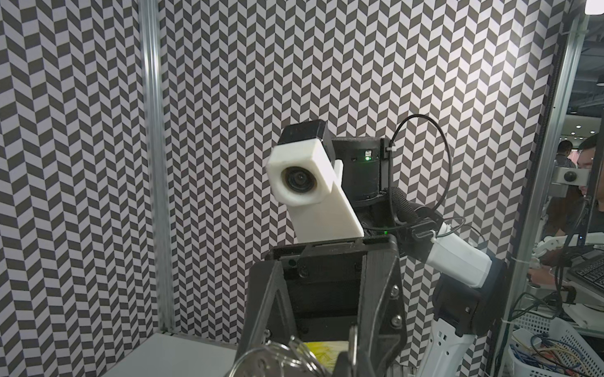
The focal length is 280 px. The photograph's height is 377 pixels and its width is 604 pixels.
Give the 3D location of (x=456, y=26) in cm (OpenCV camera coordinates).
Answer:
(33.7, -33.0, 57.2)

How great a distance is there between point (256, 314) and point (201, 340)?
0.841 meters

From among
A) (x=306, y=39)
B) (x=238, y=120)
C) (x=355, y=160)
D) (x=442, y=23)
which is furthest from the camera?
(x=238, y=120)

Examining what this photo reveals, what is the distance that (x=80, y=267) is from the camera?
65.9 cm

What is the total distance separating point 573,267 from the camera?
0.486 metres

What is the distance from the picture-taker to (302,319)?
20.5 centimetres

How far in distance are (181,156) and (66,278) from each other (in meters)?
0.341

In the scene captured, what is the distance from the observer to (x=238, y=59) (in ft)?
2.348

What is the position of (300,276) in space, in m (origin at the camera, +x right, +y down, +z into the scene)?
(0.000, 0.060, 0.197)

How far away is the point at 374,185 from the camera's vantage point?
265 mm

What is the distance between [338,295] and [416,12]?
2.060ft

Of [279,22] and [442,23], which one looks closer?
[442,23]

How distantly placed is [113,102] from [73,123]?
9.5 cm

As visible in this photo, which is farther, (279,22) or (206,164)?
(206,164)

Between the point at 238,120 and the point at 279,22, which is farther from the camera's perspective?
the point at 238,120

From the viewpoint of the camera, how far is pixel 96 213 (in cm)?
67.8

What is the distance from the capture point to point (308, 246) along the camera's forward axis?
0.671ft

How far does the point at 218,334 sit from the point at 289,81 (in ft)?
2.385

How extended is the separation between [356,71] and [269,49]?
215 millimetres

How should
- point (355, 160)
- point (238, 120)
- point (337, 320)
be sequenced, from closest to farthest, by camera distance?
point (337, 320) → point (355, 160) → point (238, 120)

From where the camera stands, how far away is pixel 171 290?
2.868 feet

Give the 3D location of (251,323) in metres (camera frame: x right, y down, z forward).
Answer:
(-0.027, 0.073, 0.160)

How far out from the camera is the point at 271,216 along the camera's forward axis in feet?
2.514
